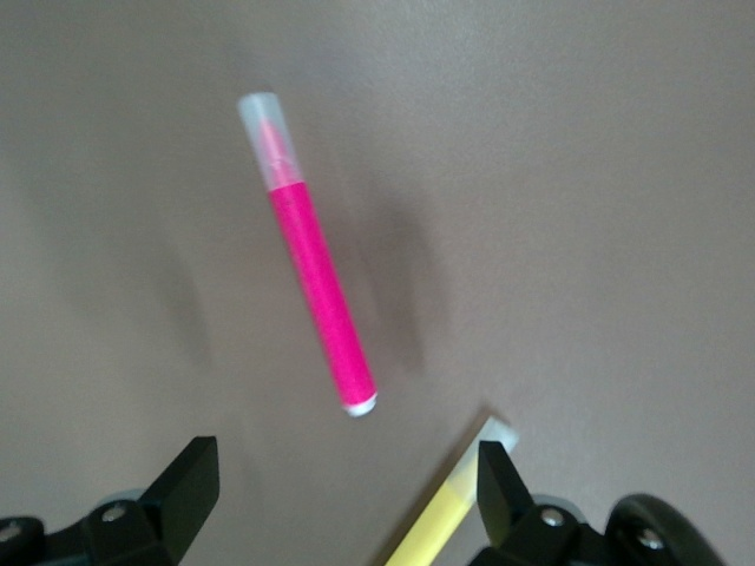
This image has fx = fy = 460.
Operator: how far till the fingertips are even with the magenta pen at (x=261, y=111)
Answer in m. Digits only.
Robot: 0.031
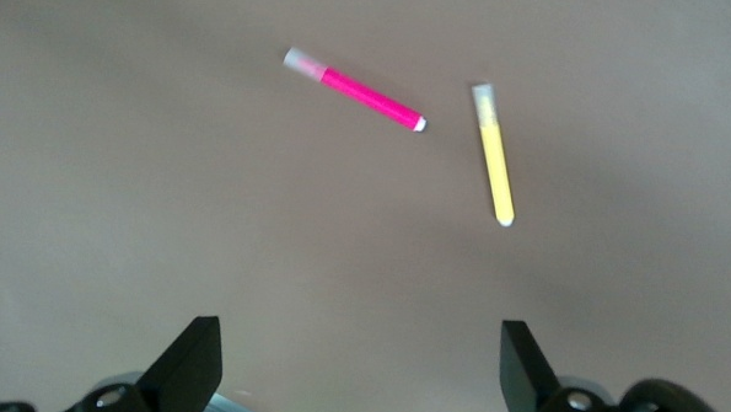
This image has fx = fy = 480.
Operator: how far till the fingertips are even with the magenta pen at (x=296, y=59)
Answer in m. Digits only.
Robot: 0.265
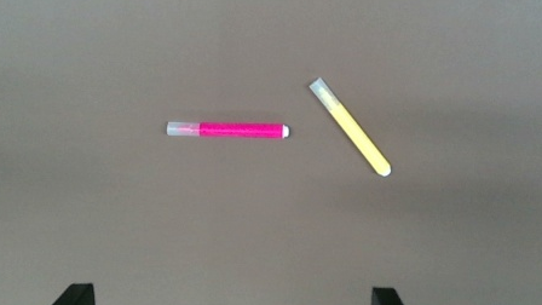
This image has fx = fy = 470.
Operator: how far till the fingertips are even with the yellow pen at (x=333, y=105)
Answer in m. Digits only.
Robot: 0.344
